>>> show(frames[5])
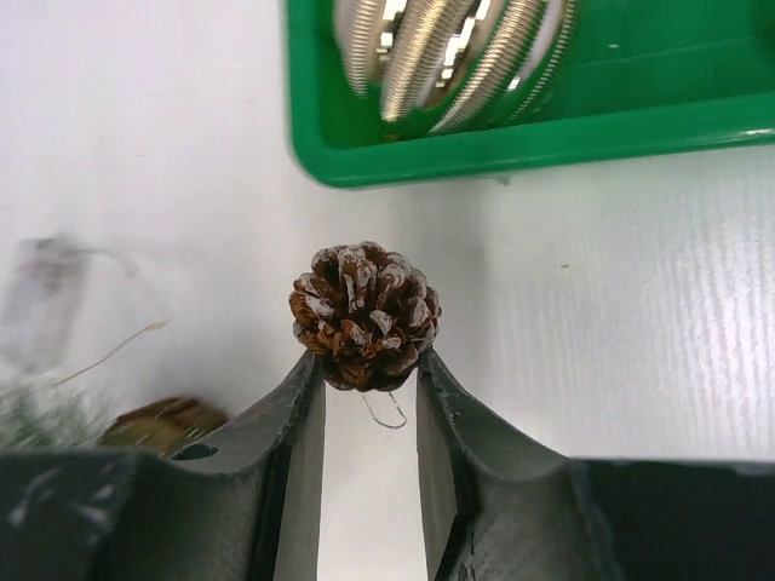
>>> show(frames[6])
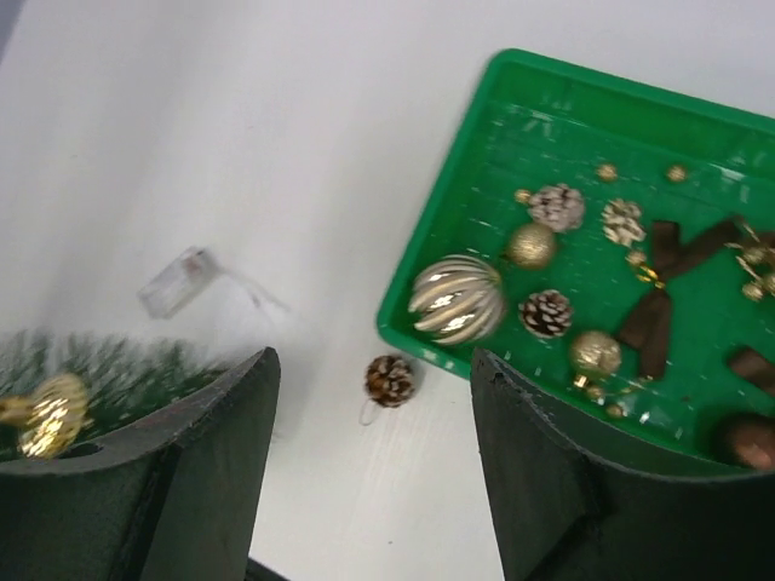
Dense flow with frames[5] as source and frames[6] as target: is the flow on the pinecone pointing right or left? Right.
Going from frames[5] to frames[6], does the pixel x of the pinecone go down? No.
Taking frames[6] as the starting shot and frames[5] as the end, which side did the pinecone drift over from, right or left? Right.
